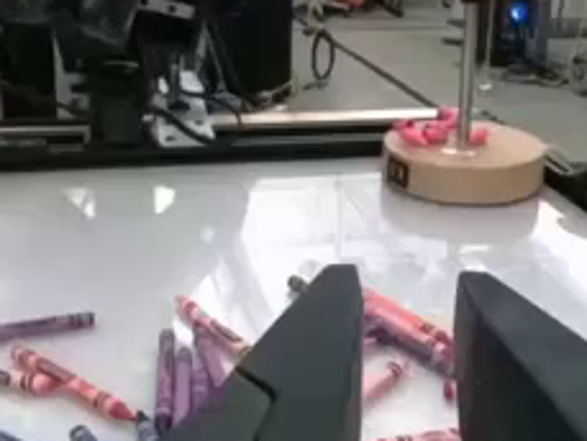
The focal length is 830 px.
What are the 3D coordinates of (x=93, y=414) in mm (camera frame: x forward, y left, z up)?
(424, 100, -96)

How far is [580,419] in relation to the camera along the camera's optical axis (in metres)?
0.07

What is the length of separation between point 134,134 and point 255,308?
0.957 feet

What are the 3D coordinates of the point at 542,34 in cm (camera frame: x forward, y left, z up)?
(489.2, -151.7, 113.3)

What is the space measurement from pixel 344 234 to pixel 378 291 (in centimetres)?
9.3

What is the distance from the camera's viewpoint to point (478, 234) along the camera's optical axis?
640 mm

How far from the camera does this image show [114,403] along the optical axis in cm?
42.3

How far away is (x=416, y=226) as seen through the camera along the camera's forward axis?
654mm

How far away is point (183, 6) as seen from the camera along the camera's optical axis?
0.64 m

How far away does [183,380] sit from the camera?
17.57 inches

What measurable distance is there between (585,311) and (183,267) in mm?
270

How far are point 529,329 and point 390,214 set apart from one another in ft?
1.95

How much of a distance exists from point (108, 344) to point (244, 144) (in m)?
0.35

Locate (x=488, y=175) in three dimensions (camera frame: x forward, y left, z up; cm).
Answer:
(69.6, -16.7, 3.9)

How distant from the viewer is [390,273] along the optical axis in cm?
57.4

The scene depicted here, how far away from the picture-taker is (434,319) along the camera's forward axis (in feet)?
1.70

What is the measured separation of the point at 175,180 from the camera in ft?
2.41

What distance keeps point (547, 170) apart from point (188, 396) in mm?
449
